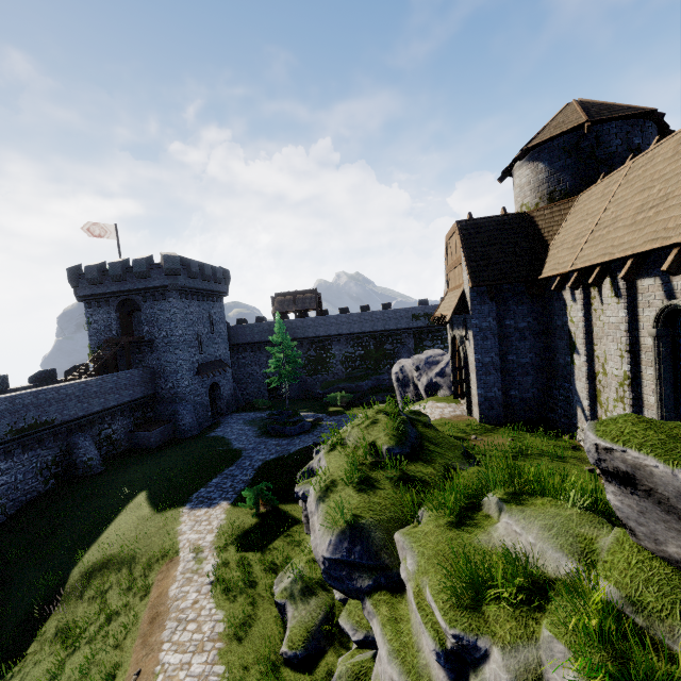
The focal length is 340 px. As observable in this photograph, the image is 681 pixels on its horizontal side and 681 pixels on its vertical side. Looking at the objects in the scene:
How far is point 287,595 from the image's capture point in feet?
35.0

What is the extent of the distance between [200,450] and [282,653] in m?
20.0

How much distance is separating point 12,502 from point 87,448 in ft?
16.0

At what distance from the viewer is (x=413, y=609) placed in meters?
5.70

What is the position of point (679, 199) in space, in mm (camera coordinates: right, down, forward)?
(7496, -3118, 7531)

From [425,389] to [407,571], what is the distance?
15830mm

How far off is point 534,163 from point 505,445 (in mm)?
12439

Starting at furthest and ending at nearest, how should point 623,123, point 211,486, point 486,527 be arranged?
point 211,486, point 623,123, point 486,527

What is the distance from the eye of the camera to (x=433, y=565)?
6.01 meters

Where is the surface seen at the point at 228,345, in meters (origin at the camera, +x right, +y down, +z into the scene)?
(-13.82, 0.59, 41.91)

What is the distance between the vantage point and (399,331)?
4291cm

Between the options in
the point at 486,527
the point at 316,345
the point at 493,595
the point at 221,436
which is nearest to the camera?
the point at 493,595

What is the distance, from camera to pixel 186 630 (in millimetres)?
10523

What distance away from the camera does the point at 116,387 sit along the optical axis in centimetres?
2842

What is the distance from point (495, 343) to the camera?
14.3m

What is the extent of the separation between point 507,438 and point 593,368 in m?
3.78

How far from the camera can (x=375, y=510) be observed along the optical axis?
808 cm

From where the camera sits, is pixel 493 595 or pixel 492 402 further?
pixel 492 402

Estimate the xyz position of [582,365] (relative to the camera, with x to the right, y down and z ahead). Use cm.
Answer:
(813, 84, 1143)

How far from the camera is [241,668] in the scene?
9.09 m

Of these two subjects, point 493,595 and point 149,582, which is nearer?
point 493,595

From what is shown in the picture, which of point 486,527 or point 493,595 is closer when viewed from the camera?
point 493,595

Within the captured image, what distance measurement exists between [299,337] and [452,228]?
30.6 m
